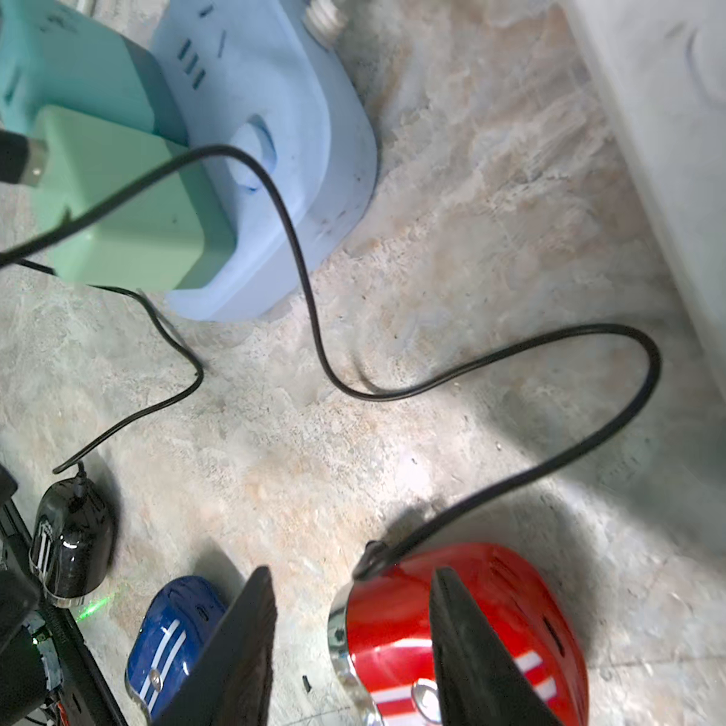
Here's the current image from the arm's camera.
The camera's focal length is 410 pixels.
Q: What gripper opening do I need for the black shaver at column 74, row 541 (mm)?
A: approximately 50 mm
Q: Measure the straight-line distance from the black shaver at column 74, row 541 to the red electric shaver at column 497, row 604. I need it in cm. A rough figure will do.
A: approximately 26 cm
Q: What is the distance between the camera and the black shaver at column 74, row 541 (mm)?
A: approximately 250 mm
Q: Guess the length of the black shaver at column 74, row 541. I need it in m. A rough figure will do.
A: approximately 0.08 m
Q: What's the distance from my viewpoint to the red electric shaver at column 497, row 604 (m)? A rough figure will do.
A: approximately 0.10 m
